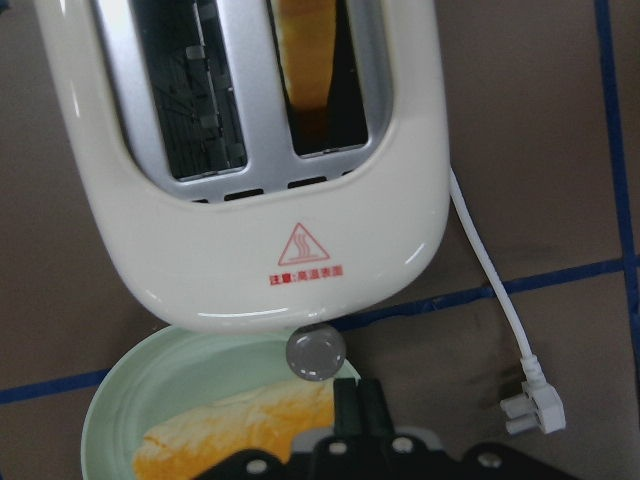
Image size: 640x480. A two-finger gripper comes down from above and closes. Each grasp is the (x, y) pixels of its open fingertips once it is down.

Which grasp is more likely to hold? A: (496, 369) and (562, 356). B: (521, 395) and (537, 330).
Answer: A

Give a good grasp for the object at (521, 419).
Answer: [[505, 367], [550, 357]]

